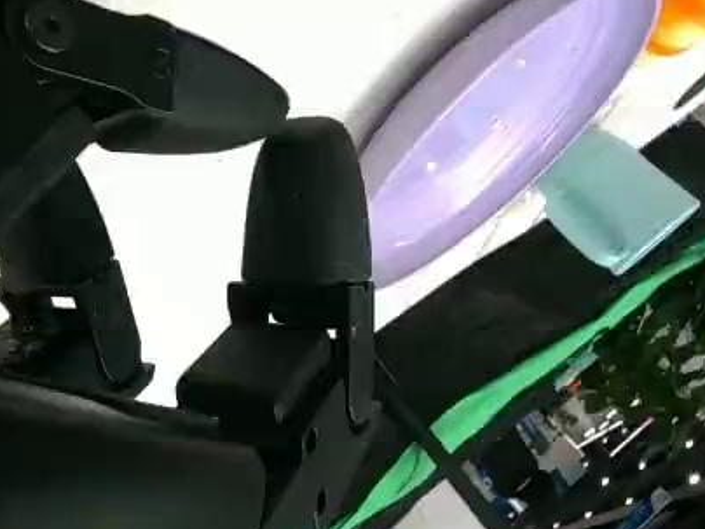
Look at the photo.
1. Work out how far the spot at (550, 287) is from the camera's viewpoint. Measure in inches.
roughly 40.8 in
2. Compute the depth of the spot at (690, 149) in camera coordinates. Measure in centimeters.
roughly 116.3 cm
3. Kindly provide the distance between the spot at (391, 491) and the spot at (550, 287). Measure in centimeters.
roughly 37.7 cm
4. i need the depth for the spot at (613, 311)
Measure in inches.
roughly 42.6 in
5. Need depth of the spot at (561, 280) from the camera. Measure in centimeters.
roughly 104.4 cm
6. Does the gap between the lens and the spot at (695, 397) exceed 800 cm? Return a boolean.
false
